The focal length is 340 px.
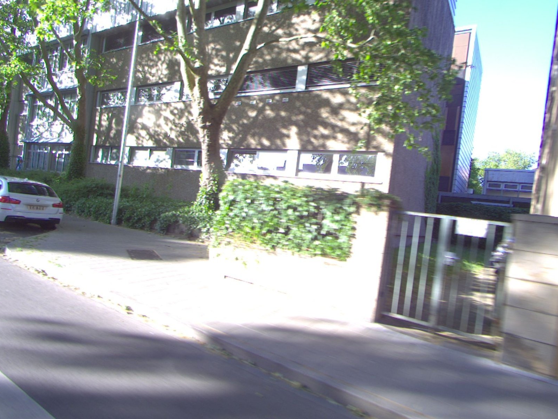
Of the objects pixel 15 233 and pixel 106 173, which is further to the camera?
pixel 106 173

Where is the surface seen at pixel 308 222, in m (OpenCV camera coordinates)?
(0.46, 0.20, 5.37)

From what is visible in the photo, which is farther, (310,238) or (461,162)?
(461,162)

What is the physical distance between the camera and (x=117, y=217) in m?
13.1

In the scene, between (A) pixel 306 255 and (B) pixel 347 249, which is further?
(A) pixel 306 255

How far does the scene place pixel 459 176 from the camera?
94.6ft

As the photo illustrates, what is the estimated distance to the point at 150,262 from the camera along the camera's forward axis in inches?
290

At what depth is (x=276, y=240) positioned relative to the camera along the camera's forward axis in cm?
561

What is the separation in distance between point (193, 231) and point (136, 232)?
222 centimetres

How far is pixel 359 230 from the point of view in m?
4.79

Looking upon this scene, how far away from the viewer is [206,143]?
1229cm

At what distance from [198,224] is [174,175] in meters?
10.2

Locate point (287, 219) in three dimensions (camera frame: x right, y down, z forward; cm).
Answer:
(14, 15, 549)

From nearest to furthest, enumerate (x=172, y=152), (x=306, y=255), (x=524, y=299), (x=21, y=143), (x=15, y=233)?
(x=524, y=299), (x=306, y=255), (x=15, y=233), (x=172, y=152), (x=21, y=143)

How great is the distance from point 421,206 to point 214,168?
11458 mm

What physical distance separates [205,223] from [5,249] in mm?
4780

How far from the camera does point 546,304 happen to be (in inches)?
139

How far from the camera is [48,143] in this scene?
1092 inches

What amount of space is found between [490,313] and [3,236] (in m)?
11.6

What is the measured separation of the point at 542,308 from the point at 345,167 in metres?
15.3

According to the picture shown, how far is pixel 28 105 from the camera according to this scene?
3049 cm

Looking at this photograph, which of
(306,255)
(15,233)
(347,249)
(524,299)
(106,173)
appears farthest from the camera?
(106,173)

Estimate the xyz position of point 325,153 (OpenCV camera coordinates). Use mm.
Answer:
(2049, -2331, 14955)
